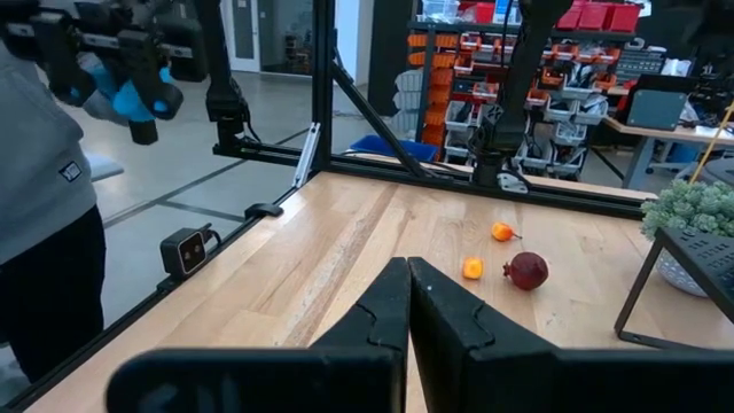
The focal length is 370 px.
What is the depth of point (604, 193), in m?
0.797
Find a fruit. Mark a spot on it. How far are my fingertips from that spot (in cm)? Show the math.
Where the fingertips would meet: pixel (405, 273), depth ≈ 10.9 cm
Fruit: pixel (525, 270), depth ≈ 47.7 cm
Forward = object depth - fingertip depth = 47.7 - 10.9 = 36.8 cm
Right of the fingertips ≈ 19.1 cm
Down from the fingertips ≈ 5.9 cm
Distance = √(forward² + right² + down²) = √(36.8² + 19.1² + 5.9²) = 41.9 cm
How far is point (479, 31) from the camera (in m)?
2.440
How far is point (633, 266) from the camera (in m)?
0.556
